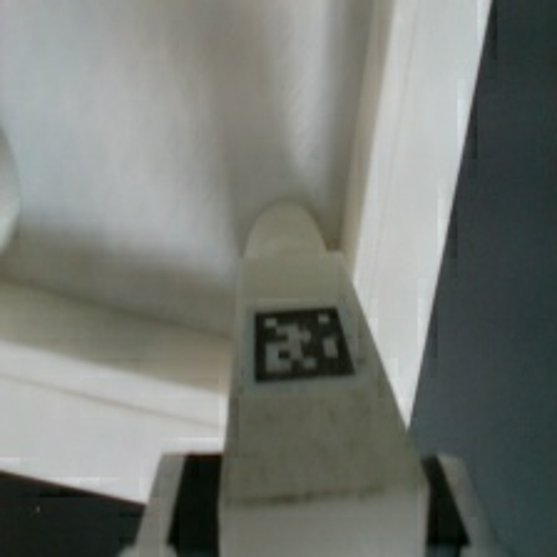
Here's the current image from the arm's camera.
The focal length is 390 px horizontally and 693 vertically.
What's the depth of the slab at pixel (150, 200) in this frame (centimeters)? Its depth is about 14.5 centimeters.
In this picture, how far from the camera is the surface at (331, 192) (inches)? Approximately 5.8 inches.
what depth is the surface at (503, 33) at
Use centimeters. 14.2 centimeters from the camera.
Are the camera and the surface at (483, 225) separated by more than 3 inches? yes
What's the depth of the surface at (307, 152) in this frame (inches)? I'd say 5.7 inches.
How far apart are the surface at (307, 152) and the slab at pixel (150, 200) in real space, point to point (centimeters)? Close to 5.8 centimeters.
